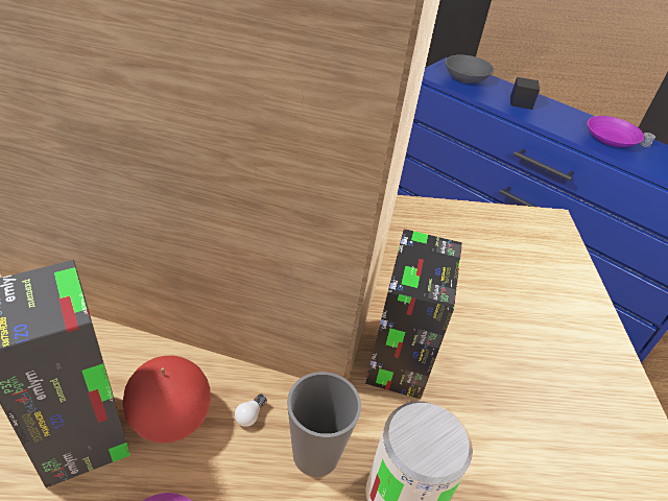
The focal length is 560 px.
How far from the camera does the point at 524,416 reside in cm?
61.6

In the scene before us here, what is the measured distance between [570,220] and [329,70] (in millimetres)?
636

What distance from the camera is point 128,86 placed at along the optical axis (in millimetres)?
432

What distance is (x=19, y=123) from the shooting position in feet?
1.60

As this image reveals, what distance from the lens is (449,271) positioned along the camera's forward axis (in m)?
0.55

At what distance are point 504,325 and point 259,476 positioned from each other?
35.9cm

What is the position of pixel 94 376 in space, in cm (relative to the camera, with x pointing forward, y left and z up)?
(44.0, 19.1, -10.0)

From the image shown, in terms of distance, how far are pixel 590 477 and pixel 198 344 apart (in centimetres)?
43.3

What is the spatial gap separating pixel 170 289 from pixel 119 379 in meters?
0.12

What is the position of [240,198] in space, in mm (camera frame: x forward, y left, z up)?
(476, 80, 44)

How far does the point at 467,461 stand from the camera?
0.45 meters

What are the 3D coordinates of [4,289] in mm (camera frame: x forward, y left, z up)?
(416, 249, -30)

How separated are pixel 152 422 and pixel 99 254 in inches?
7.33

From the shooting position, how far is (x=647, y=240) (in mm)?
1266

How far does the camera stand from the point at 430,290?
0.53 metres

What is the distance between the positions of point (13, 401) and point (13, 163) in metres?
0.23

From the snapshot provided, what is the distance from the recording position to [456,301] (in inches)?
28.93

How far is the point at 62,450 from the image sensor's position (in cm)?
48.0
